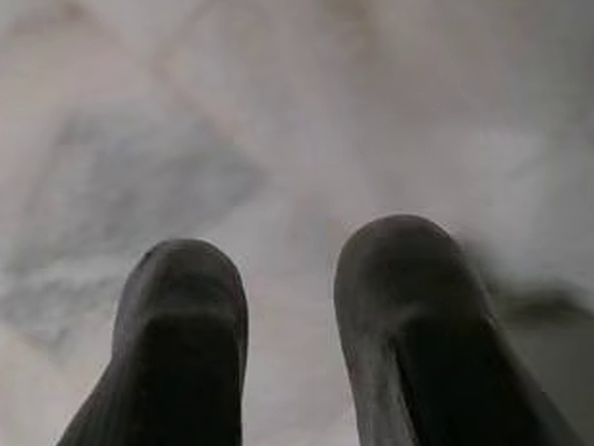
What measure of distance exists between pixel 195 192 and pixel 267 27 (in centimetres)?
14.5

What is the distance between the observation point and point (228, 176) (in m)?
0.646

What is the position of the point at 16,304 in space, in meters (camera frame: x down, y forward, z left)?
(0.071, 0.665, 0.244)

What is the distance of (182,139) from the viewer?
2.122ft

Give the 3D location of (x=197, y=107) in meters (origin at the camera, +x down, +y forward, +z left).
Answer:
(-0.095, 0.644, 0.082)

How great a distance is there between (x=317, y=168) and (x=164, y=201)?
0.129 m

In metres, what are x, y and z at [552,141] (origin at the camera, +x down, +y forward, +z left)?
(-0.063, 0.631, -0.199)

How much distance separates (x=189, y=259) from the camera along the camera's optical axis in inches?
3.81

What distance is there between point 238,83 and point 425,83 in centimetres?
14.9

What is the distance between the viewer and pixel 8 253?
0.663m

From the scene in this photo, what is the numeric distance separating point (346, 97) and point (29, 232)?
0.290 metres

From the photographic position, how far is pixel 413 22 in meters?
0.631

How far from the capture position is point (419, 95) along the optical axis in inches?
24.96

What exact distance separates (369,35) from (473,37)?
8.1 centimetres

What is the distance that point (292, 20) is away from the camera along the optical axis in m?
0.636

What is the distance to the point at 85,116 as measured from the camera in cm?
65.0

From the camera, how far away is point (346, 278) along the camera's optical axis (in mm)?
97

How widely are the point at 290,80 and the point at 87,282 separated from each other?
0.241m
